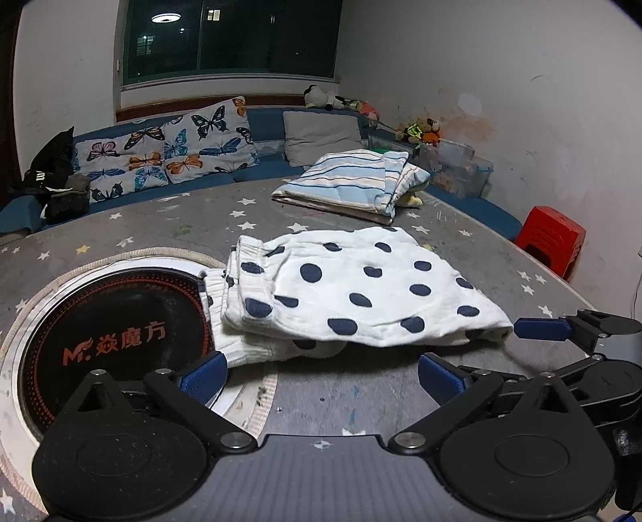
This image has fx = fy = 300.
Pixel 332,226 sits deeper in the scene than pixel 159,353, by 20.6 centimetres.
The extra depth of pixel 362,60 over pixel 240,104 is 57.6 centimetres.
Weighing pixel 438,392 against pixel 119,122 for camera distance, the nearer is pixel 438,392.
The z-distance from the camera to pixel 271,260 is 26.3 centimetres.
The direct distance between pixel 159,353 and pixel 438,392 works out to 21.2 centimetres.
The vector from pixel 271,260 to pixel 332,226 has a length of 18.1 centimetres.
